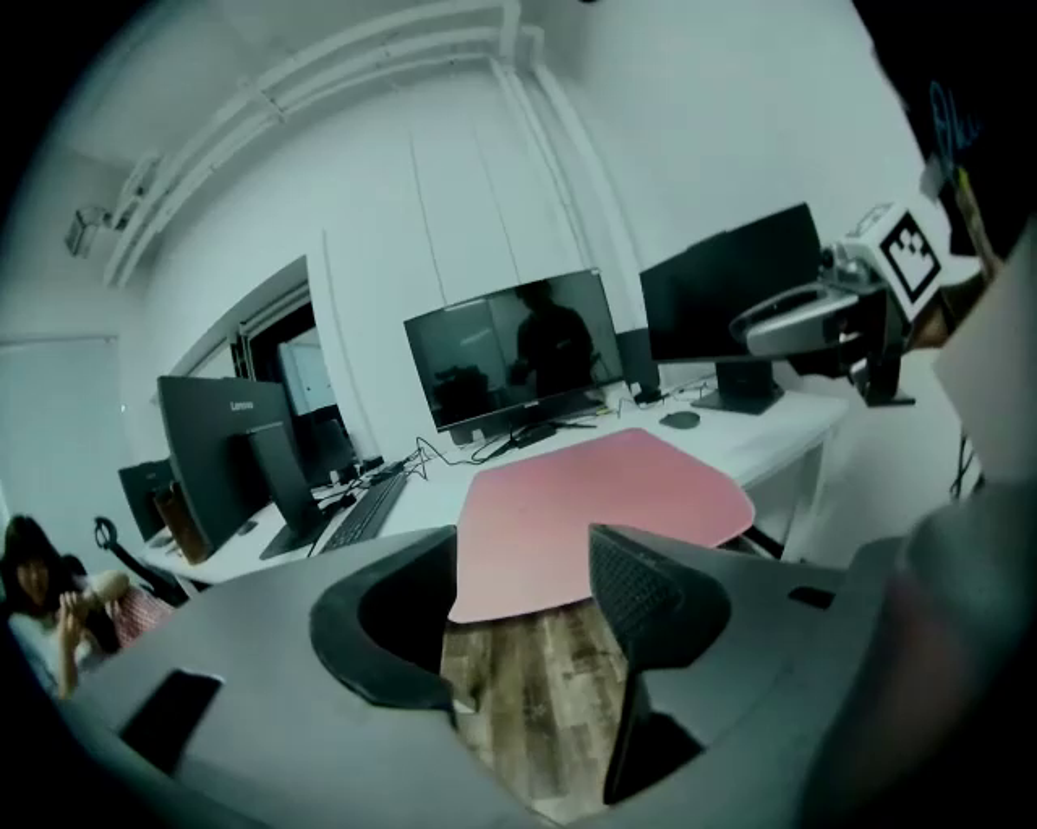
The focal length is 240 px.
**Question:** Check whether the monitor seen at (509, 350) measures more than 200 mm from side to side.
**Answer:** yes

**Question:** Please estimate the real-world length of the monitor seen at (509, 350), taking its longest visible dimension.
**Answer:** around 615 mm

**Question:** From where this photo was taken, how far away is the monitor seen at (509, 350)?
**Answer:** around 708 mm

